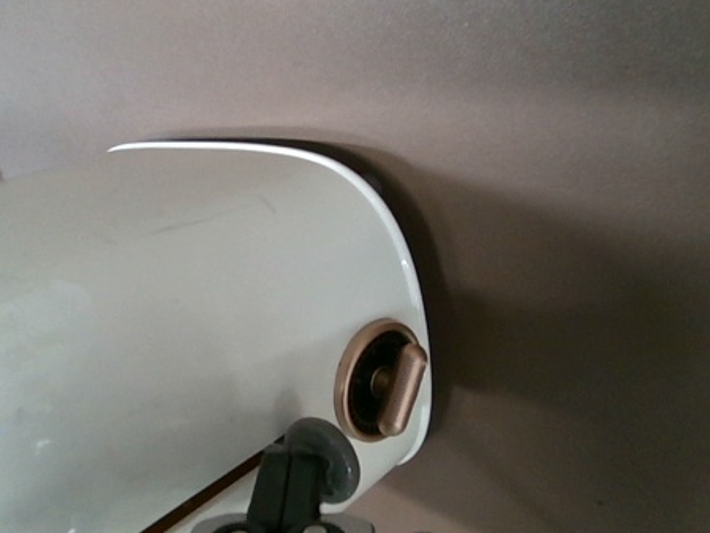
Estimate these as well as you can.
Tell me the distance from the viewpoint to the copper-coloured round dial at pixel (381, 383). Use mm. Roughly is fine. -> Roughly 192 millimeters from the viewpoint.
Say the depth of point (168, 189). Use mm. Roughly is fine. -> Depth: 195 millimeters.
Find the real distance, not the image one, between the copper-coloured round dial at pixel (381, 383) and point (544, 277). Use mm. Roughly is fine. -> That's roughly 61 millimeters.
Measure the straight-line distance from point (143, 470) to point (87, 375). Use mm. Roughly is fine. -> About 26 millimeters.
What is the true 3D distance from point (168, 189) to point (476, 385) (mm)? Roughly is fine. -> 130 millimeters
What's the front-to-back distance from point (143, 470) to point (544, 277), relative to the camera (mm)? Roughly is fine. -> About 54 millimeters.
